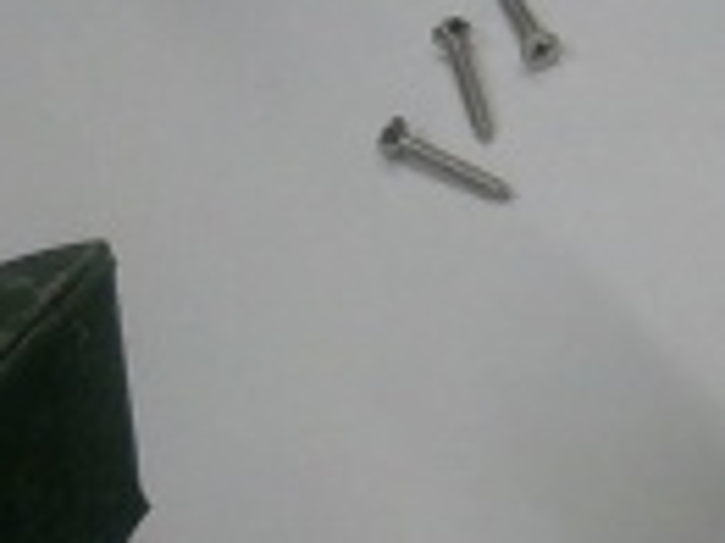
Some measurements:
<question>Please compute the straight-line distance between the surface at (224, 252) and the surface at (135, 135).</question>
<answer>0.038 metres</answer>
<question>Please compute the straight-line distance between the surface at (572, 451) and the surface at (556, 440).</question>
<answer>0.003 metres</answer>
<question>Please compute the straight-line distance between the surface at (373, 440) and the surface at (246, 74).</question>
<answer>0.085 metres</answer>
